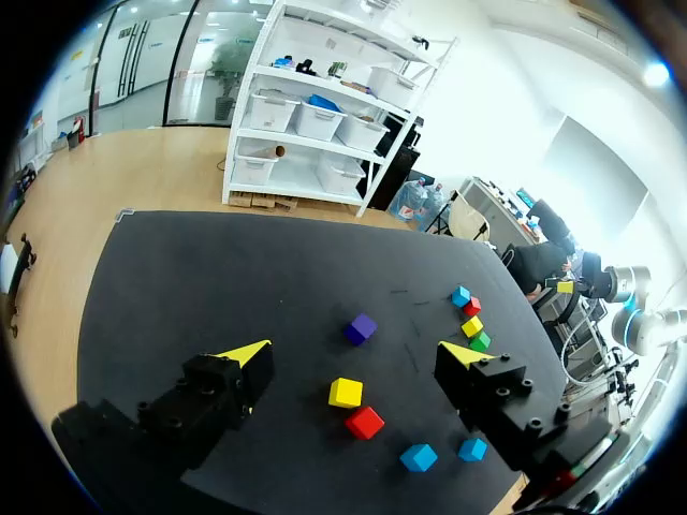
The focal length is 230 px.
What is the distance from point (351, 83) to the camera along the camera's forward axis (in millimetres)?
1150

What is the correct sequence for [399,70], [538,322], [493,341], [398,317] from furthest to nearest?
[399,70] → [538,322] → [493,341] → [398,317]

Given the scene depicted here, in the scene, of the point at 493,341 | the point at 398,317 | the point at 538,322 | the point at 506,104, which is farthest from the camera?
the point at 506,104

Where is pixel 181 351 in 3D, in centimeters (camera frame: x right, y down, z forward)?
(-20.3, 10.5, 19.5)

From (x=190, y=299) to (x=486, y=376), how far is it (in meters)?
0.320

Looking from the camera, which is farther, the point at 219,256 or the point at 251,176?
the point at 251,176

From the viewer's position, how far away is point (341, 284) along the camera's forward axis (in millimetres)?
375

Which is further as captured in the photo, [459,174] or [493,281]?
[459,174]

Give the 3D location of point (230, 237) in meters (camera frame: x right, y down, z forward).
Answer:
(-0.208, -0.042, 0.339)

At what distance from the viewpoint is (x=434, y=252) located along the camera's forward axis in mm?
578

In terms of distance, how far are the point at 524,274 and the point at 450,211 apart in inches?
35.51

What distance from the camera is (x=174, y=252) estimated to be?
0.885ft

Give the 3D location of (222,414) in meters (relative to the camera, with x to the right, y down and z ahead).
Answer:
(-0.043, 0.050, 0.053)

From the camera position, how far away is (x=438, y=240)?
638 millimetres

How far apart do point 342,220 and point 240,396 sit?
5.850ft

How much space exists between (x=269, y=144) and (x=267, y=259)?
1.354 m

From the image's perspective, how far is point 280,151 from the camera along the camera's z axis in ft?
4.194

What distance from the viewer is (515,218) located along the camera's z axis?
6.967ft

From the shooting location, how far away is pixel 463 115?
2048 mm

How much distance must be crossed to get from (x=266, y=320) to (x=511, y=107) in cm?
360.4

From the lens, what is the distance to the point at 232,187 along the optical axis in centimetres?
132.7

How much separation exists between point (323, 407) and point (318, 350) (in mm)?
77

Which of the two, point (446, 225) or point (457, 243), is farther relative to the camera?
point (446, 225)
